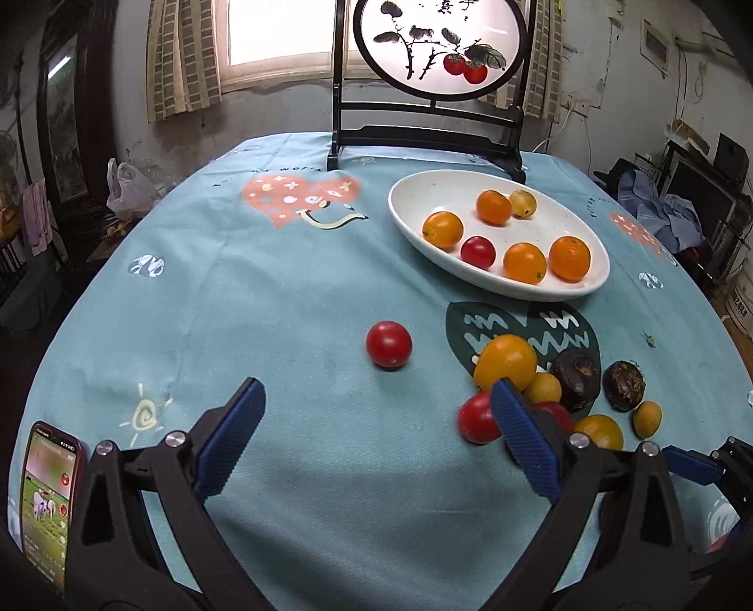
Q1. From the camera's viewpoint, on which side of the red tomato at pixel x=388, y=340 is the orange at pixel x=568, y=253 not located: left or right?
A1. left

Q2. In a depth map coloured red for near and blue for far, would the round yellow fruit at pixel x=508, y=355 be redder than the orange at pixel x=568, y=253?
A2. yes

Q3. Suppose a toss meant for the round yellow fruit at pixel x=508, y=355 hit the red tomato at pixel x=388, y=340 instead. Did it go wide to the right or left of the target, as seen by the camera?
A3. left

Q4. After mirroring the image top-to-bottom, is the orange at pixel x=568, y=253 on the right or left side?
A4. right

